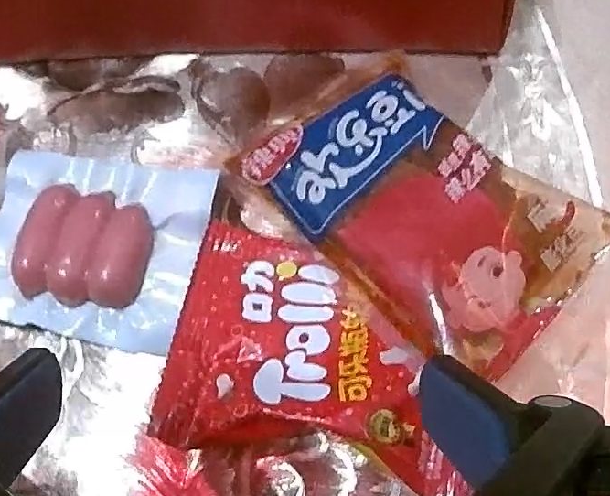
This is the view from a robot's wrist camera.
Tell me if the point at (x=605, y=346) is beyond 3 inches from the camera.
Yes.
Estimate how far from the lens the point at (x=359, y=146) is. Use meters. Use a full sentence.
The camera is separated from the point at (x=359, y=146) by 0.222 meters.
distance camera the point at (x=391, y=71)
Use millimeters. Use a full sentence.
In camera coordinates, the point at (x=391, y=71) has a depth of 249 millimeters.
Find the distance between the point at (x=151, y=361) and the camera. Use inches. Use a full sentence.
The camera sees the point at (x=151, y=361) at a depth of 8.8 inches.
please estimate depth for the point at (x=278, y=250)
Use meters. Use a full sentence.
The point at (x=278, y=250) lies at roughly 0.225 meters from the camera.
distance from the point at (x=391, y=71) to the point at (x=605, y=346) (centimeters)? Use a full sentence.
The direct distance between the point at (x=391, y=71) and the point at (x=605, y=346) works out to 12.6 centimeters.
